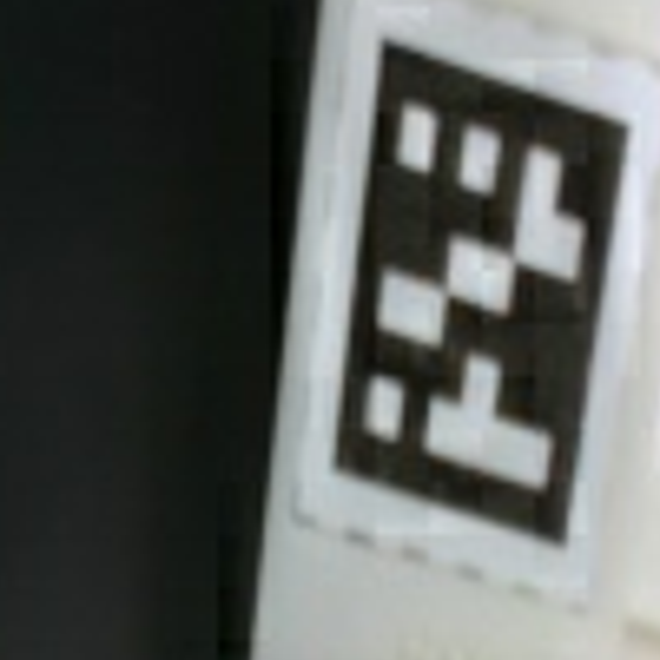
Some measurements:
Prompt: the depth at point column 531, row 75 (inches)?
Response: approx. 3.3 inches

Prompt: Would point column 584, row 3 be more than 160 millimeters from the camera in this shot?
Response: no

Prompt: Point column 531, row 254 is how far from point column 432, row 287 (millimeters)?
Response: approx. 8 millimeters

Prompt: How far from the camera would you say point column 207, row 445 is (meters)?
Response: approx. 0.189 meters

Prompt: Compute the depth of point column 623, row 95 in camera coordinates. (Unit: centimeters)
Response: approx. 8.4 centimeters

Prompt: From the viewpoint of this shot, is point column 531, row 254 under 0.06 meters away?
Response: no

